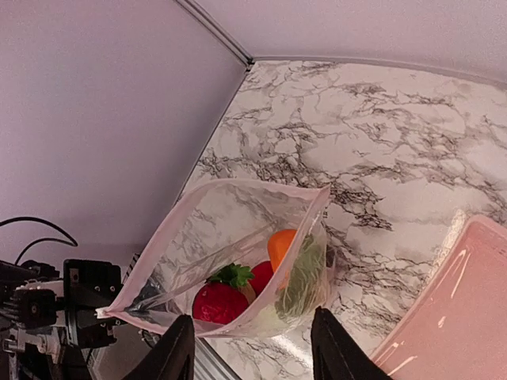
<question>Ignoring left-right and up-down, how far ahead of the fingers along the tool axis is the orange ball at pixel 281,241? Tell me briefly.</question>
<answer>191 millimetres or so.</answer>
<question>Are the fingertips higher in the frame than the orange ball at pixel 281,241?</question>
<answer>No.</answer>
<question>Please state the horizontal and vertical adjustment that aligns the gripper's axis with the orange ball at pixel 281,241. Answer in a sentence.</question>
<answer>Move the gripper 40 millimetres to the right and 104 millimetres down.</answer>
